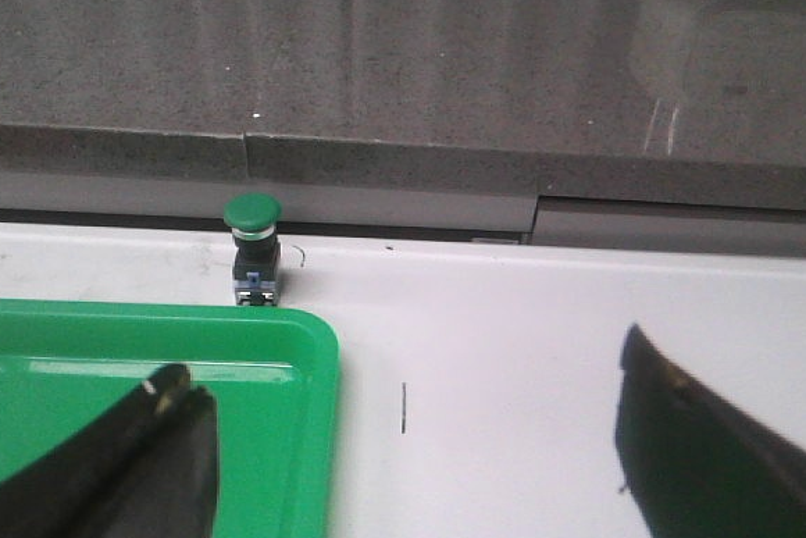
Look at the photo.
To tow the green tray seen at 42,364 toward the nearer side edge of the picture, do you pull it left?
yes

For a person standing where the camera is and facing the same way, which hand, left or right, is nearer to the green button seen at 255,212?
left

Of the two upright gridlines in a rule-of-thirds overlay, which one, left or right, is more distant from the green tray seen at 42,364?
right

